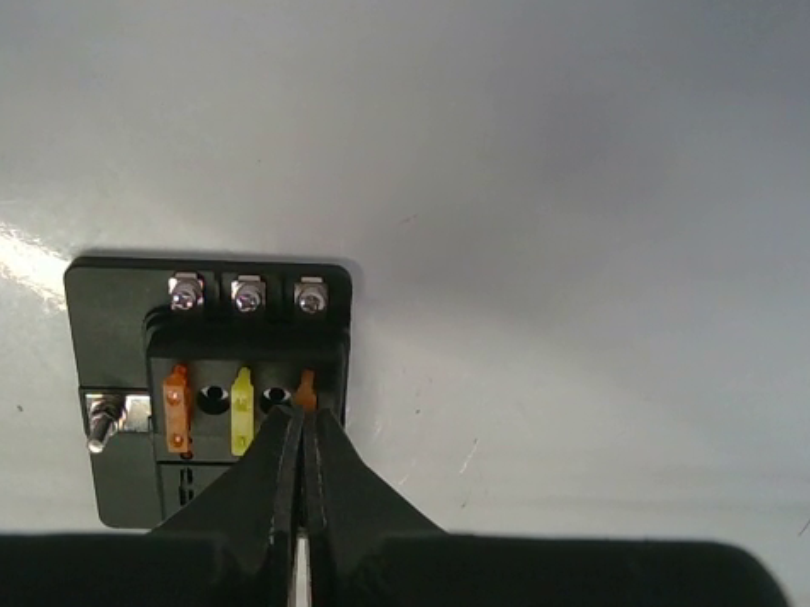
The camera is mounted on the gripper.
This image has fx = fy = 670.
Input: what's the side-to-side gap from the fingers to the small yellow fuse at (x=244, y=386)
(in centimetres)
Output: With respect to the gripper tips, the lateral displacement of the small yellow fuse at (x=244, y=386) is 1.0 centimetres left.
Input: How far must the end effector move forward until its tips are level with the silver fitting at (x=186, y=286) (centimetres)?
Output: Along the tool axis, the silver fitting at (x=186, y=286) sits beyond the tool tip by 3.1 centimetres.
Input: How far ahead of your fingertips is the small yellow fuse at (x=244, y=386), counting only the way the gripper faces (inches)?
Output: Along where the gripper points, the separation between its tips and the small yellow fuse at (x=244, y=386) is 0.3 inches.
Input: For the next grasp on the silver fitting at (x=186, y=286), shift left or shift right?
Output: To grasp the silver fitting at (x=186, y=286), the jaws have to slide left.
